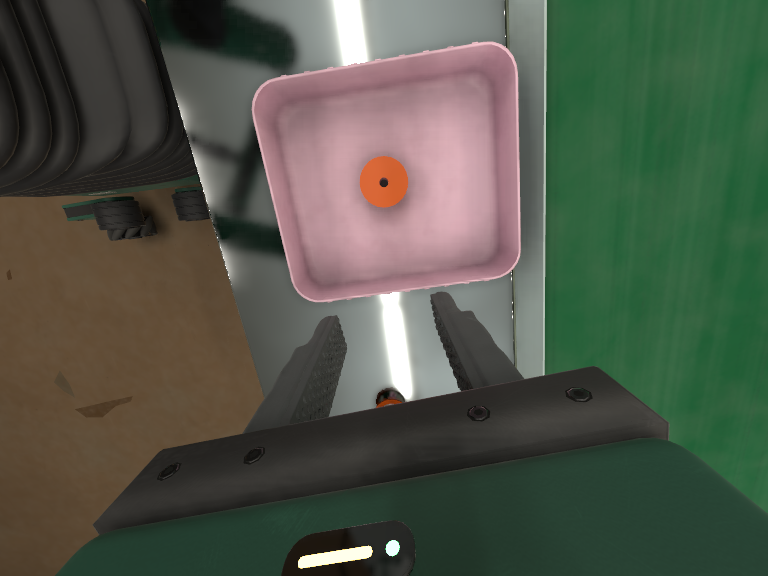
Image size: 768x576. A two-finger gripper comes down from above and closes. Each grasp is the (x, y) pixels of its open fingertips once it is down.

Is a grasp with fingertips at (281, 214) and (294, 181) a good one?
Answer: No

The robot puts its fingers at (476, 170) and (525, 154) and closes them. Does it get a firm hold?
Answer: Yes

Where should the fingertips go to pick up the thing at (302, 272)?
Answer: [[393, 47], [393, 107]]

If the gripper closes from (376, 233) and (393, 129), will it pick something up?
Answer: Yes

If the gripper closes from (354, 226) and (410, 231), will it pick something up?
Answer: No

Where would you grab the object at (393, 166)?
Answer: [[350, 193], [419, 173]]

